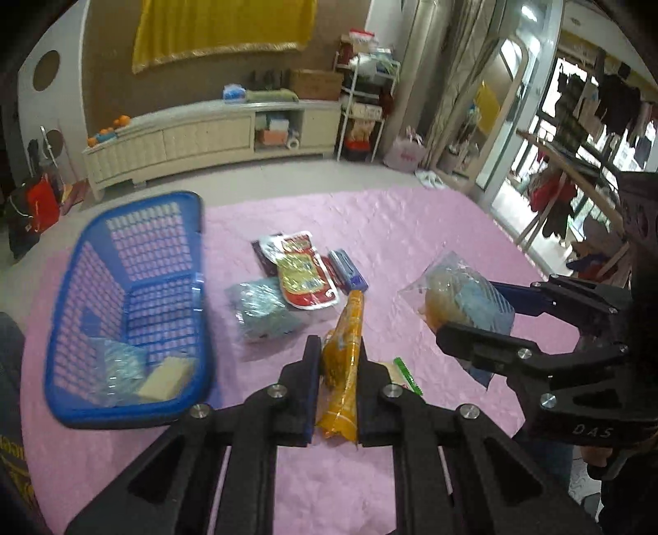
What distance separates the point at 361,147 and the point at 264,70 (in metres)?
0.876

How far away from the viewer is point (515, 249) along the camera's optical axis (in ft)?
1.672

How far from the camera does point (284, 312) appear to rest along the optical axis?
280mm

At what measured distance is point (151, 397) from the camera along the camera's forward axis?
0.166 metres

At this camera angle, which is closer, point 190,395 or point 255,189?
point 190,395

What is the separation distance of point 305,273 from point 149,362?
0.222 meters

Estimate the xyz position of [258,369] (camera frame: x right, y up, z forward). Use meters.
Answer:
(-0.079, -0.098, 0.245)

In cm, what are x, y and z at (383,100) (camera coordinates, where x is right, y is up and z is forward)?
(32.3, 114.7, 133.6)

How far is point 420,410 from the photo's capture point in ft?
0.211

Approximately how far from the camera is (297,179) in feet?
4.428

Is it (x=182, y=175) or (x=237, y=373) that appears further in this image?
(x=182, y=175)

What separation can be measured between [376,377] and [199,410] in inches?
2.41

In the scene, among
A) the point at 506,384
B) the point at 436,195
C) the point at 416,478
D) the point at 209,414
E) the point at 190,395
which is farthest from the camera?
the point at 436,195

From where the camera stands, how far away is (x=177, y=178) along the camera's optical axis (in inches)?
47.49

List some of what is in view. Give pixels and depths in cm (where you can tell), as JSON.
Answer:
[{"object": "pink cloth", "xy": [411, 231], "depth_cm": 45.7}, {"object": "blue basket", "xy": [74, 288]}, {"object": "orange snack bag", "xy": [344, 371]}]

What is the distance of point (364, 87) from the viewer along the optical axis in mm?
1254

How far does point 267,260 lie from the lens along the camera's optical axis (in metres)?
0.347

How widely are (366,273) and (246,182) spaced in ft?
3.804
